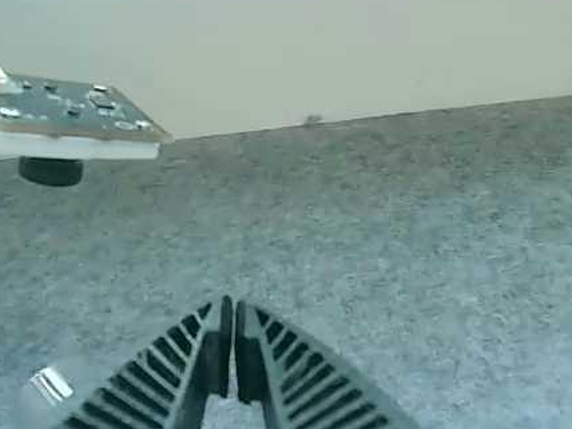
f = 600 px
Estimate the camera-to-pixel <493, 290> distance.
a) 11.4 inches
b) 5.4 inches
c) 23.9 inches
a)
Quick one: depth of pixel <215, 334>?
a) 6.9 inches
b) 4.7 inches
b)
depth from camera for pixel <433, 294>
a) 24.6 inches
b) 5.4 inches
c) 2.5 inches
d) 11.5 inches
d)
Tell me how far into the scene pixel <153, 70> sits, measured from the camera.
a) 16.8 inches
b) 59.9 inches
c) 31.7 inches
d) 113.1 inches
a)
